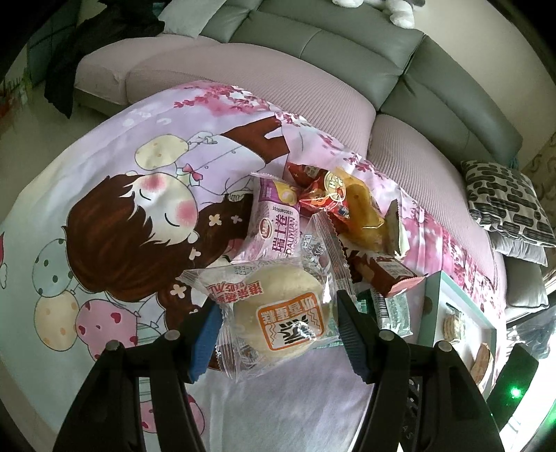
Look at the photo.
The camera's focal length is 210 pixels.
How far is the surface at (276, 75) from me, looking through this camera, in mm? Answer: The range from the camera to the surface at (276, 75) is 455 mm.
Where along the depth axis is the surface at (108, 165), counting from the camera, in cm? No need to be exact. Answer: The z-distance from the camera to the surface at (108, 165) is 18 cm.
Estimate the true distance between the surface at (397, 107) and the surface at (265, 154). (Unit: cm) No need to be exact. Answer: The distance from the surface at (397, 107) to the surface at (265, 154) is 80 cm.
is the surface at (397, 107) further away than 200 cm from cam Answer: no
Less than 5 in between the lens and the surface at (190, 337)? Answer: yes
